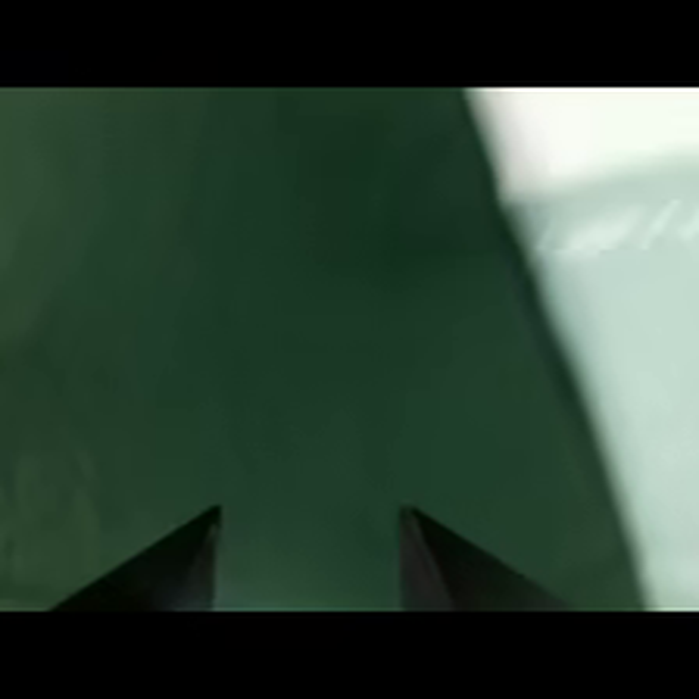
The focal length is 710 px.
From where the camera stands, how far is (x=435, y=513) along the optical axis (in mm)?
261

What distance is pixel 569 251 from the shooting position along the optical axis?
0.232 metres

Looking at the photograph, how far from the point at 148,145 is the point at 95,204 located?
33 millimetres

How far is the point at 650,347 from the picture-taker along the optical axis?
225 millimetres

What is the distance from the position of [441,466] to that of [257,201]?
0.397 feet

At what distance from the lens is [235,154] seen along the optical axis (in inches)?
10.74

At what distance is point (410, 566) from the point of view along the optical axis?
0.595 feet

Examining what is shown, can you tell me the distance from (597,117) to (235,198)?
5.06 inches

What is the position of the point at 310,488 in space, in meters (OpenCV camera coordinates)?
(0.003, 0.038, 0.271)

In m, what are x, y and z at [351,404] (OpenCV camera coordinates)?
(0.018, 0.006, 0.266)

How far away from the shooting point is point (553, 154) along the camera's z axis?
22.8 cm

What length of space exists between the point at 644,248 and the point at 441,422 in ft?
0.285

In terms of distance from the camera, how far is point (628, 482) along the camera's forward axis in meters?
0.238

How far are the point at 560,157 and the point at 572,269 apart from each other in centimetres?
3.6

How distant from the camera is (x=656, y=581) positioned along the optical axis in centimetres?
24.1

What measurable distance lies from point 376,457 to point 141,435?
3.72 inches

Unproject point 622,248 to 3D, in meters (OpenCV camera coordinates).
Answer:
(0.100, -0.044, 0.224)

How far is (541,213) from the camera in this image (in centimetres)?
23.4
